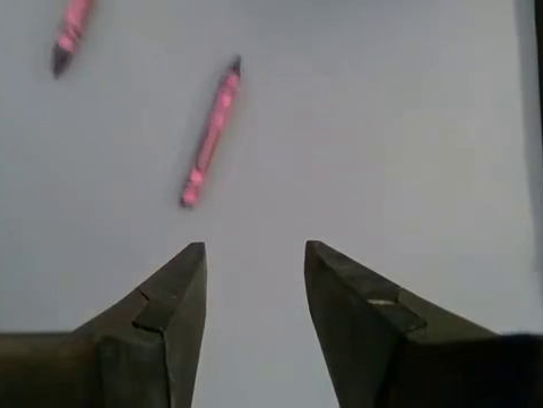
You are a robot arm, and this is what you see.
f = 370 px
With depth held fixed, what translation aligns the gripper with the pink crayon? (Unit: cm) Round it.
2 cm left, then 2 cm up.
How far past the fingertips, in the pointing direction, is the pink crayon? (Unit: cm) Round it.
11 cm.
